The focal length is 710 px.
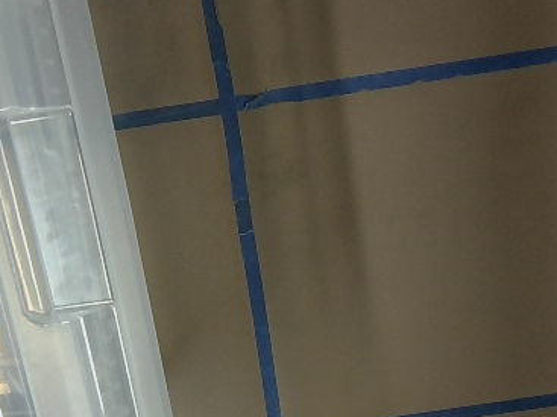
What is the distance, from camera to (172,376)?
48.4 cm

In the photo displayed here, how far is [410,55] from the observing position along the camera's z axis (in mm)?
453

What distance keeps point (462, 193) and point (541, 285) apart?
88 millimetres

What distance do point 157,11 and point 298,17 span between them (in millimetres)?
86

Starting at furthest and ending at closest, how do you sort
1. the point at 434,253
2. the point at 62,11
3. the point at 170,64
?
1. the point at 434,253
2. the point at 170,64
3. the point at 62,11

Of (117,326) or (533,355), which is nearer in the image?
(117,326)

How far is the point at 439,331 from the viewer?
489 mm

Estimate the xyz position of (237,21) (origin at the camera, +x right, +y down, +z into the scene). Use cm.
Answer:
(-2.5, -11.4, 44.3)

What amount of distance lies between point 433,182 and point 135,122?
0.20 metres

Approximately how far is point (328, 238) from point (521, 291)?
13.9 centimetres

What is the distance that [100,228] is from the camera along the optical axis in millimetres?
284

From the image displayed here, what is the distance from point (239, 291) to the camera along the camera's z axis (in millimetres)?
476

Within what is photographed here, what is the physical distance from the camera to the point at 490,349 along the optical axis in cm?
49.4

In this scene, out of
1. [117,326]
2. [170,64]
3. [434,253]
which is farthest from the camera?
[434,253]

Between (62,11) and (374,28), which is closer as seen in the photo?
(62,11)

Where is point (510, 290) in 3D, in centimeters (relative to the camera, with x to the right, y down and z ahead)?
(15.9, 5.6, 48.6)

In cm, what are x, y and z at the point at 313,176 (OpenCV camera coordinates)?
(2.3, -2.1, 46.3)

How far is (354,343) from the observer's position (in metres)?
0.49

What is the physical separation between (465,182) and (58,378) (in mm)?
282

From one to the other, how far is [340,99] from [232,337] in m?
0.17

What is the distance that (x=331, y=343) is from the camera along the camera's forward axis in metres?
0.49

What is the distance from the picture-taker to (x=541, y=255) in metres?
0.48

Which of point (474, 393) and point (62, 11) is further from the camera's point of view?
point (474, 393)
